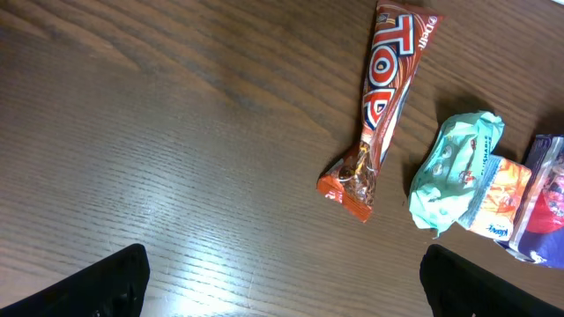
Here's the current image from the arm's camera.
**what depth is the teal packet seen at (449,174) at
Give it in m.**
0.242 m from the camera.

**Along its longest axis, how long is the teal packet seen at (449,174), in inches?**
About 4.4 in, I think.

